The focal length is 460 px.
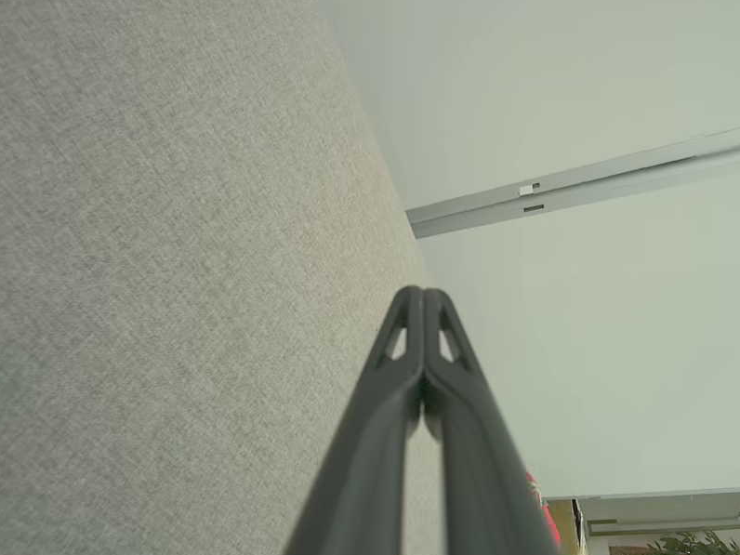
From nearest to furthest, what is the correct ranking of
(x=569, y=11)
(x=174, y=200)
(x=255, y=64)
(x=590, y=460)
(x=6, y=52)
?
(x=6, y=52)
(x=174, y=200)
(x=255, y=64)
(x=569, y=11)
(x=590, y=460)

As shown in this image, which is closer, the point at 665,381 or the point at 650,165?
the point at 650,165

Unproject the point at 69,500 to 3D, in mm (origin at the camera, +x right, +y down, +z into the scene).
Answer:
(-84, 63, 131)

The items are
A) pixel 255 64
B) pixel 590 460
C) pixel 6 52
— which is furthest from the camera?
pixel 590 460

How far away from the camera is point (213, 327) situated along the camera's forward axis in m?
0.18

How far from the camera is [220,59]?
0.21 m

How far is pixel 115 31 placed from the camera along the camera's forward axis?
0.536 ft

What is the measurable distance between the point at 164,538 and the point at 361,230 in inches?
8.45

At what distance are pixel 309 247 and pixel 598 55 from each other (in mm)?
529

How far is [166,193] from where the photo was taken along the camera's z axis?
172 mm

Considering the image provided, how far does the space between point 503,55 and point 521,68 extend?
30 mm

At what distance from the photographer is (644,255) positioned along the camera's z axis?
0.72 m

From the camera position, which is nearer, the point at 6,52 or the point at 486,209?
the point at 6,52

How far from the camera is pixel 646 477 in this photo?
1052 millimetres

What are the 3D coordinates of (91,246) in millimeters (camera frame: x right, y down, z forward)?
(-84, -9, 144)

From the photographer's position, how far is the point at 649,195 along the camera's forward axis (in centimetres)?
65.9

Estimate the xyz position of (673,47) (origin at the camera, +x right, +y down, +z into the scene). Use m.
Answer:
(0.402, -0.306, 0.567)

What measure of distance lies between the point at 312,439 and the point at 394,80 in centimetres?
55.8

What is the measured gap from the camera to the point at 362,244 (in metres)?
0.32

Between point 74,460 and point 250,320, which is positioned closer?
point 74,460

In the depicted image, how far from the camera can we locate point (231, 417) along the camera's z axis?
0.609 feet

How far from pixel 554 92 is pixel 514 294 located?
366mm

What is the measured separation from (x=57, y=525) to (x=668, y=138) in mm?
741
